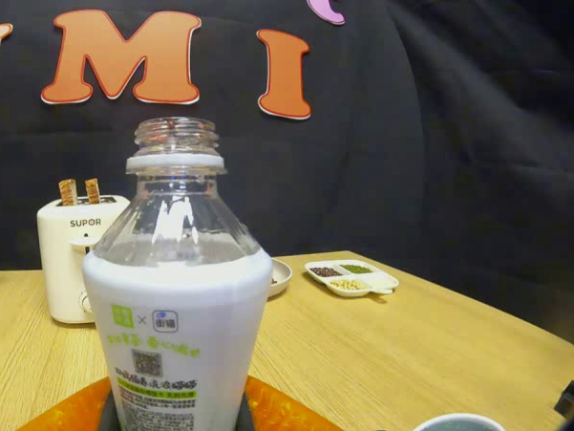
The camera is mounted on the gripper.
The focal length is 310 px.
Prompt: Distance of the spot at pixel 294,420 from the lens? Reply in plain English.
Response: In camera coordinates, the spot at pixel 294,420 has a depth of 9.3 cm.

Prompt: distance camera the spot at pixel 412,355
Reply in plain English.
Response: The distance between the camera and the spot at pixel 412,355 comes out to 28.5 cm.

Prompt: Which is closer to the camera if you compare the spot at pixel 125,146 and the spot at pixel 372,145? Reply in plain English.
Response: When the spot at pixel 125,146 and the spot at pixel 372,145 are compared by distance to the camera, the closer is the spot at pixel 125,146.

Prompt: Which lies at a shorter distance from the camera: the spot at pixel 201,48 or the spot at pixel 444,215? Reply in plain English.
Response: For the spot at pixel 201,48 versus the spot at pixel 444,215, closer to the camera is the spot at pixel 201,48.

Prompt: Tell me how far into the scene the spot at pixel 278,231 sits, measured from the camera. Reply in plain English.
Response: The camera is separated from the spot at pixel 278,231 by 78.6 cm.

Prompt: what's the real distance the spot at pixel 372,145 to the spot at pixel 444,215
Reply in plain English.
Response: In the real scene, the spot at pixel 372,145 and the spot at pixel 444,215 are separated by 35.9 cm, point to point.

